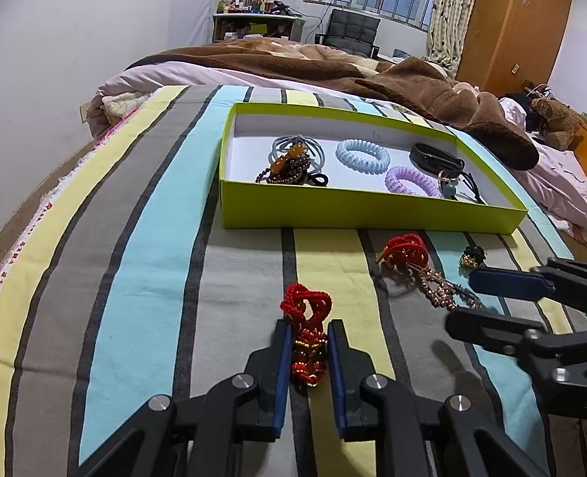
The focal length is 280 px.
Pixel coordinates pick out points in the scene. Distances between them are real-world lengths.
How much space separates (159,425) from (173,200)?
152 mm

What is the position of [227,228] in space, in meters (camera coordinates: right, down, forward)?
(-0.040, -0.006, 0.166)

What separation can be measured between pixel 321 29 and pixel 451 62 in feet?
4.035

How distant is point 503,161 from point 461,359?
661 mm

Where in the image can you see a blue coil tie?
(359, 165)

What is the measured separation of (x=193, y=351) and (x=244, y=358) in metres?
0.023

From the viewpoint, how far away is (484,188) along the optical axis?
257 mm

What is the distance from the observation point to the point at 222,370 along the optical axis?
0.350ft

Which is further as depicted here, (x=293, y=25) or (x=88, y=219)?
(x=293, y=25)

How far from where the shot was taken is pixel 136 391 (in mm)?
91

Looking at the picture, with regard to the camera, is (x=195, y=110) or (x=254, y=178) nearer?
(x=254, y=178)

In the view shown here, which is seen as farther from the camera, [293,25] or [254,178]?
[293,25]

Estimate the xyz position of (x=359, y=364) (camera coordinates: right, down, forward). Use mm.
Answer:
(22, 43, 85)

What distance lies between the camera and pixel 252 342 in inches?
4.65

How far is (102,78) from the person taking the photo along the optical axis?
97.2 cm

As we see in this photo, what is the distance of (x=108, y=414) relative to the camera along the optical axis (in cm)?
7.9

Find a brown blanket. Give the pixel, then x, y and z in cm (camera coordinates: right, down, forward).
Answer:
[424, 83], at (37.5, -46.6, 65.1)

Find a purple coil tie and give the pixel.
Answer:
(410, 191)

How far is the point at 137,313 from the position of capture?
117 mm

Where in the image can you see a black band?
(435,157)

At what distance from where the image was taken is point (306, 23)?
6.636ft
